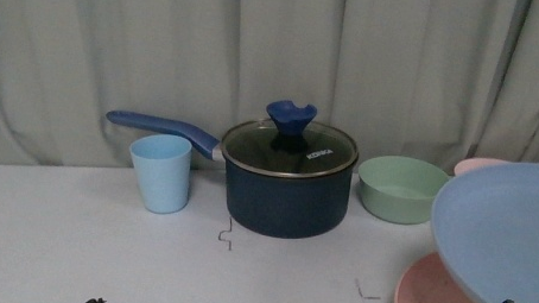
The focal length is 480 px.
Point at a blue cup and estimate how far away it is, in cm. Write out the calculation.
Location: (152, 174)
Opposite edges: (160, 134), (160, 213)
Apparent size = 213 - 134 = 79 px
True size: about 10.3 cm
Distance = focal length * true size / apparent size = 480 * 10.3 / 79 = 62.6 cm
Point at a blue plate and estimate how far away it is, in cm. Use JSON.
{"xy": [530, 233], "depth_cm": 40.5}
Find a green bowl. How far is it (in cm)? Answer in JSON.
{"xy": [400, 185], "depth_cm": 66.8}
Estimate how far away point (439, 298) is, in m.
0.458
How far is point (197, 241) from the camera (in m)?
0.565
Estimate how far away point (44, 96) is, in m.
0.636
